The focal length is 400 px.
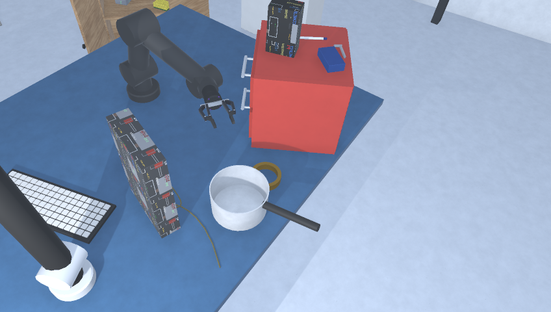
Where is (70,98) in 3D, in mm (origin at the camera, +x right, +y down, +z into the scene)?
(-746, -209, 1446)

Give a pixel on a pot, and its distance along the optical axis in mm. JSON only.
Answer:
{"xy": [245, 197], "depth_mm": 1215}

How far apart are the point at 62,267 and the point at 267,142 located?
2.278 feet

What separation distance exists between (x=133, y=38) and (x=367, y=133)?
1.564 meters

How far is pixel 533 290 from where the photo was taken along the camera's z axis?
1817 millimetres

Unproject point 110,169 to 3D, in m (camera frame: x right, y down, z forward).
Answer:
(-0.519, 0.042, 1.253)

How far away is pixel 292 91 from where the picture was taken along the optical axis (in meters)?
1.161

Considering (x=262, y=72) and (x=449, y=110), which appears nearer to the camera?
(x=262, y=72)

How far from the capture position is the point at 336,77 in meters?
1.163

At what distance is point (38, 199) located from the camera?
3.769 ft

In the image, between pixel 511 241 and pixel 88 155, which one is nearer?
pixel 88 155

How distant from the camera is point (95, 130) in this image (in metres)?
1.355

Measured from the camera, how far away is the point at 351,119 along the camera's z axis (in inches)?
58.29

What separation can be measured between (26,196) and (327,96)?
3.010ft

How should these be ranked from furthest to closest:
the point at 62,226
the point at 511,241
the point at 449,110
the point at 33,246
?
the point at 449,110, the point at 511,241, the point at 62,226, the point at 33,246

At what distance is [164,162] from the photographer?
0.906 m

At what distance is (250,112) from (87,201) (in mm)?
551

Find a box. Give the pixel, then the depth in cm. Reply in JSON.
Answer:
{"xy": [331, 59], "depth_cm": 117.2}

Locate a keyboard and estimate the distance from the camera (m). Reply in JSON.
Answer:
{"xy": [64, 207], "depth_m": 1.135}

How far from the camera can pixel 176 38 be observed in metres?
1.736
